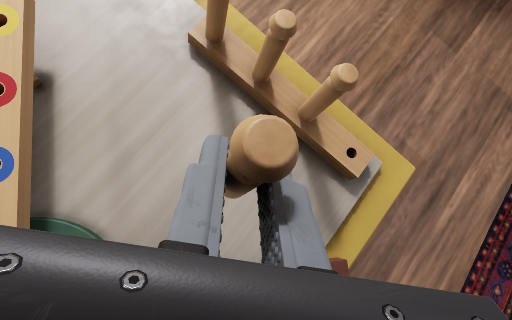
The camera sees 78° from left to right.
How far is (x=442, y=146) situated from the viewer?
4.534 feet

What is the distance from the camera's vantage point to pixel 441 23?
4.967 feet

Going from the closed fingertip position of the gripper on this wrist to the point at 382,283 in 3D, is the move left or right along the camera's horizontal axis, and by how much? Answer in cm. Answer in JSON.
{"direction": "right", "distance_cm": 3.4}

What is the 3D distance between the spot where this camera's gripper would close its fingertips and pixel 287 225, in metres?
0.058

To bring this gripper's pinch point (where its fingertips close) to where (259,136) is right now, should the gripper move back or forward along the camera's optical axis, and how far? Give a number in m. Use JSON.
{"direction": "back", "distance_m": 0.062}

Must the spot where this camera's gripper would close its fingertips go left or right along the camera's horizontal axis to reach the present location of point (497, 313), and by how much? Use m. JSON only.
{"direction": "right", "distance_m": 0.060}

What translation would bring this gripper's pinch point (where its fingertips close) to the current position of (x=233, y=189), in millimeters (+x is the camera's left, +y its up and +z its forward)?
(4, -14, -13)

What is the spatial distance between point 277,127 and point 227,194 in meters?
0.079

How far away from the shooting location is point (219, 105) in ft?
1.049

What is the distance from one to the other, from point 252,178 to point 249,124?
0.053 feet

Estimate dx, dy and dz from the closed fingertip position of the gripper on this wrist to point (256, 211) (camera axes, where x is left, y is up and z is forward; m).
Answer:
(-0.007, -0.050, 0.154)

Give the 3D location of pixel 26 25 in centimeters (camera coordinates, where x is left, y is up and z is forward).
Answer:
(17.7, 10.4, 24.4)

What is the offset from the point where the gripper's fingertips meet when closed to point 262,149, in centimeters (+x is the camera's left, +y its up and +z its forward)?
(-0.8, 0.2, -6.3)

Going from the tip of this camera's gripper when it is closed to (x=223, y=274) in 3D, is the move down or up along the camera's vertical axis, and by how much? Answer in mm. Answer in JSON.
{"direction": "down", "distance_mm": 23}

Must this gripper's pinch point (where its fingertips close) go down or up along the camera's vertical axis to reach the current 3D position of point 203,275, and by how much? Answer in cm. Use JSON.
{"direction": "down", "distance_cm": 2.2}

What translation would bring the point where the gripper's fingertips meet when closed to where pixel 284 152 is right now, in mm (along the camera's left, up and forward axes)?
(-14, 2, -62)

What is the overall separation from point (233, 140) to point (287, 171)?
0.74 inches

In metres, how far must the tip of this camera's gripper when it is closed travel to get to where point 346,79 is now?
0.119

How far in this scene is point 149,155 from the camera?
297mm

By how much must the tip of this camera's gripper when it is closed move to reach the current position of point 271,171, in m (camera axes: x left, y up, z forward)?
(-0.011, -0.004, -0.062)
